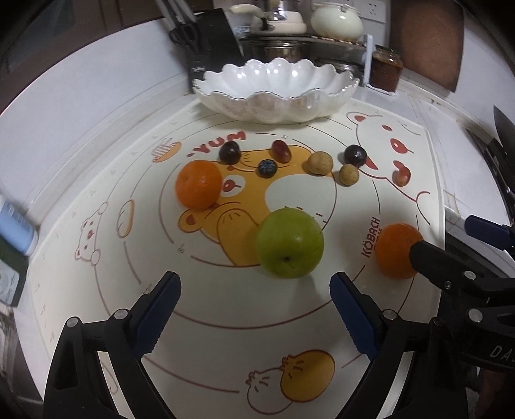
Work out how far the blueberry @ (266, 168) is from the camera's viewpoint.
20 centimetres
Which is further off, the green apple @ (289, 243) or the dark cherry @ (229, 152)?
the dark cherry
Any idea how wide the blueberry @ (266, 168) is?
2 centimetres
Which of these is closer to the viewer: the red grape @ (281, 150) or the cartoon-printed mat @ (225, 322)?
the cartoon-printed mat
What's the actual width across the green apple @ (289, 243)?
5 centimetres
